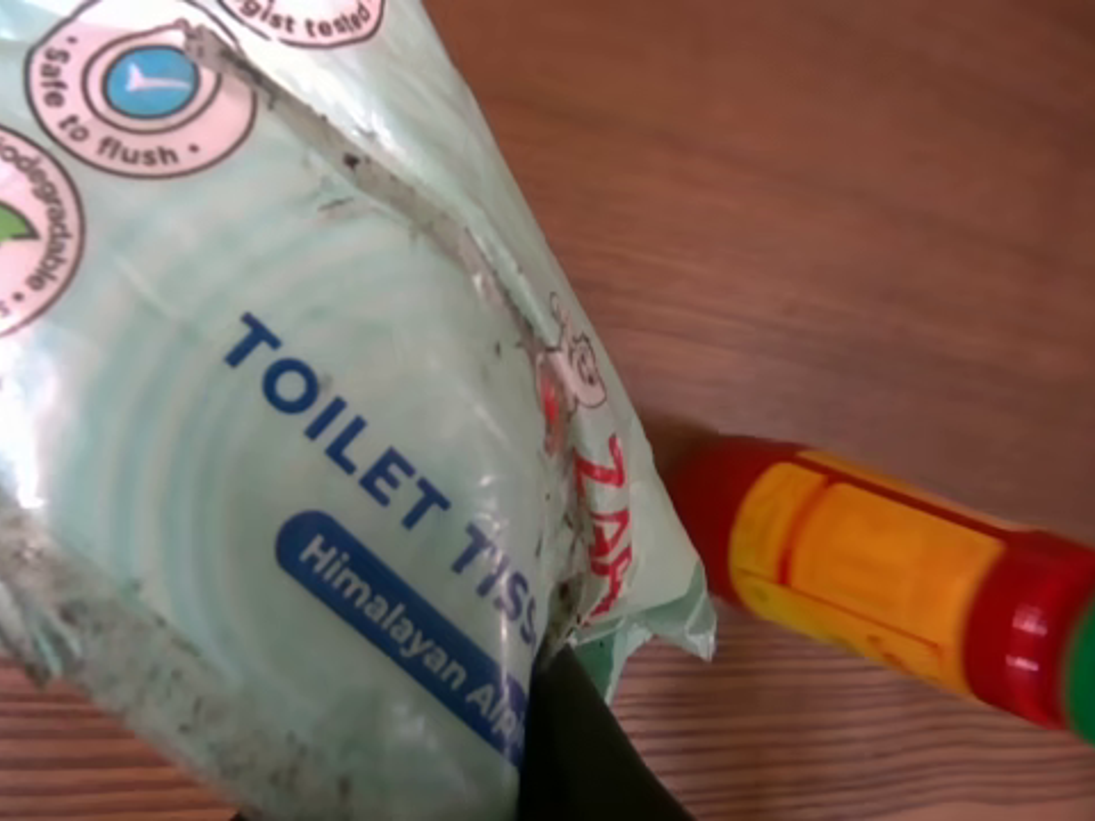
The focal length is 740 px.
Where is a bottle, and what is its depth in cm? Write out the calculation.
Pixel: (972, 600)
Opposite edges: (909, 673), (970, 511)
Span in the image = sqrt((970 - 909)^2 + (673 - 511)^2) = 173 px
Real span: about 4.5 cm
Depth = focal length * real span / span in the image = 740 * 4.5 / 173 = 19.2 cm
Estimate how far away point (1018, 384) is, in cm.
34.3
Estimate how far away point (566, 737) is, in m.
0.065
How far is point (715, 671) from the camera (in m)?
0.306
